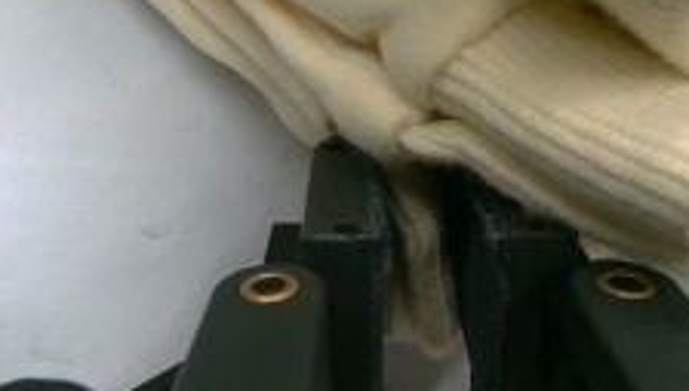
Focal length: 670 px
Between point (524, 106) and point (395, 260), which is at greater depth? point (395, 260)
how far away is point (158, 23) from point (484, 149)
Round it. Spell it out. eight centimetres
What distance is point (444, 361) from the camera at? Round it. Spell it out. ten centimetres
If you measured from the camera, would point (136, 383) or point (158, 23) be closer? point (136, 383)
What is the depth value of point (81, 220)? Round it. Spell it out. eleven centimetres
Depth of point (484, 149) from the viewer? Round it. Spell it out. eight centimetres
